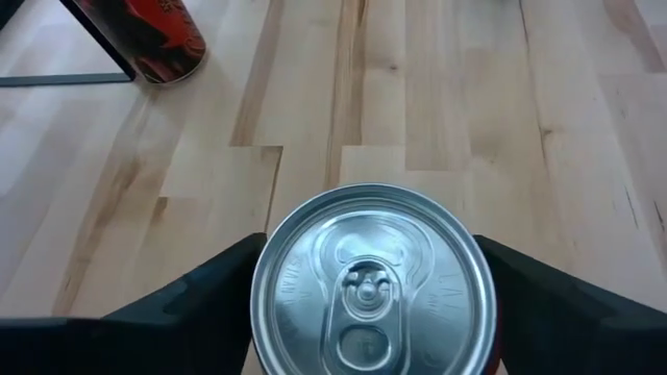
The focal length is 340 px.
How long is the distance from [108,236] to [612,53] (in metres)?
0.38

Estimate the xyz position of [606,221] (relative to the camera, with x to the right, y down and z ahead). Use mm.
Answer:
(153, 17, 190)

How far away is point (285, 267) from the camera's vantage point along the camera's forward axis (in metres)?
0.08

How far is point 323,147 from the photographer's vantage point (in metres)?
0.24

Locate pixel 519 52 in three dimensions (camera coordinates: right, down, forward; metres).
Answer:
(0.140, -0.106, 0.257)

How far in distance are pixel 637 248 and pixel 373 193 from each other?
7.25 inches

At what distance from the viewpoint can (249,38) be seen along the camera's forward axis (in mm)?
310

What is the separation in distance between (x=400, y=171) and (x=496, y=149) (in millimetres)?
65

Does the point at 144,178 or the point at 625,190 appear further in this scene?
the point at 144,178

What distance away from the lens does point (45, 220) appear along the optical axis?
0.815 feet

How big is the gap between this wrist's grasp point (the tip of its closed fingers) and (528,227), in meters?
0.13

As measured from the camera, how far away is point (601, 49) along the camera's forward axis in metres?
0.25

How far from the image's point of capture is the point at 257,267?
79mm

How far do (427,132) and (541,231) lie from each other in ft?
0.31

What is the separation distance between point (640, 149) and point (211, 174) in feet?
0.93

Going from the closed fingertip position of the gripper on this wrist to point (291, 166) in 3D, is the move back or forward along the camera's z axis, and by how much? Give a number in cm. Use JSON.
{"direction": "forward", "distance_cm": 12.9}

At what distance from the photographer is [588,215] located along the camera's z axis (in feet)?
0.63

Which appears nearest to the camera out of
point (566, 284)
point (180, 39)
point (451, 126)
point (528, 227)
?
point (566, 284)

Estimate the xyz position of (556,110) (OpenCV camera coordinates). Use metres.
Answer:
(0.150, -0.054, 0.228)

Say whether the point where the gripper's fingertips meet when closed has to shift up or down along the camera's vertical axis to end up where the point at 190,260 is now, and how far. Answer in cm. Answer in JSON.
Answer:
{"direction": "down", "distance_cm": 2.6}

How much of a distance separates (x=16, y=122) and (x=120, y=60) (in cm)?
11.8

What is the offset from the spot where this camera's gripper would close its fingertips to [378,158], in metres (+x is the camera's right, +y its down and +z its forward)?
(0.019, -0.041, 0.121)

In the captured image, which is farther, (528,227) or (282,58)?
(282,58)

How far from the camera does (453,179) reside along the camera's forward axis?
21.6cm

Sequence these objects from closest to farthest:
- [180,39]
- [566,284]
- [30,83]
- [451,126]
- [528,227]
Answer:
1. [566,284]
2. [528,227]
3. [451,126]
4. [180,39]
5. [30,83]

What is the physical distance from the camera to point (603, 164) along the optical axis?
8.10 inches
